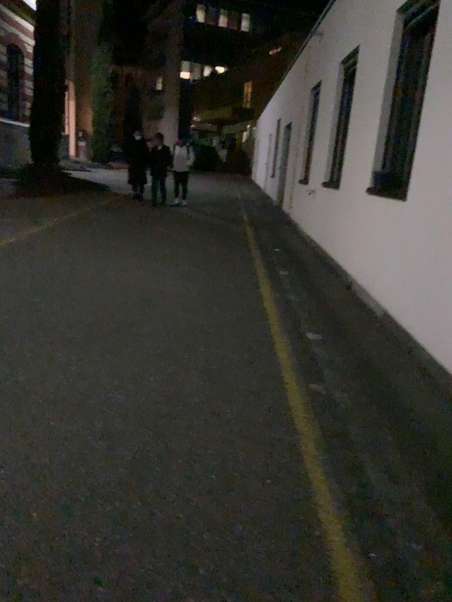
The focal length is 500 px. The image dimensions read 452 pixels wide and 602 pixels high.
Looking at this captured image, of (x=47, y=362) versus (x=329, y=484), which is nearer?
(x=329, y=484)

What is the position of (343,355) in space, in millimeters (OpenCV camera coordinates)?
(869, 445, 3674)

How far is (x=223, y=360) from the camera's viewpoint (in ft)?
11.4

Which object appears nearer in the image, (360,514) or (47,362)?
(360,514)

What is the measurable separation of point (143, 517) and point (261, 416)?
1006mm

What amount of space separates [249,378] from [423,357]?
4.24 feet

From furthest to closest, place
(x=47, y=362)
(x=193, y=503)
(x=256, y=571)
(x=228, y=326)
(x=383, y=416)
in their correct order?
(x=228, y=326) > (x=47, y=362) > (x=383, y=416) > (x=193, y=503) > (x=256, y=571)

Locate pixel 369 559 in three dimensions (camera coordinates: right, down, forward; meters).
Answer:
(0.54, 0.98, 1.86)

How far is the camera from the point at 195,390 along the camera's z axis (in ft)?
9.86

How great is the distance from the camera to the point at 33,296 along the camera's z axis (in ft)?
14.2

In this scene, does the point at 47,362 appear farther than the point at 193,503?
Yes

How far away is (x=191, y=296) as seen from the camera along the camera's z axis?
15.8 feet

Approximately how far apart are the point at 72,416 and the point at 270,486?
108 cm

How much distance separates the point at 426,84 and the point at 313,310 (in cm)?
207

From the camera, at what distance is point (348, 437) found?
262 cm

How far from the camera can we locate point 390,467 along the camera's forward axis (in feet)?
7.71

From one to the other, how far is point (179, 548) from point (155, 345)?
1912 mm

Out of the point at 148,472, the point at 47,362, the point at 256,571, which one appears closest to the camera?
the point at 256,571

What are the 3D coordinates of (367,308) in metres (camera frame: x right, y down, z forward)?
(1.35, 0.13, 4.77)

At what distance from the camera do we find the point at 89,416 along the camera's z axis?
8.50ft

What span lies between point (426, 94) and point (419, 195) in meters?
0.78

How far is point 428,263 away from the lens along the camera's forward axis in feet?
12.0

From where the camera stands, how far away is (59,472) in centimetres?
213
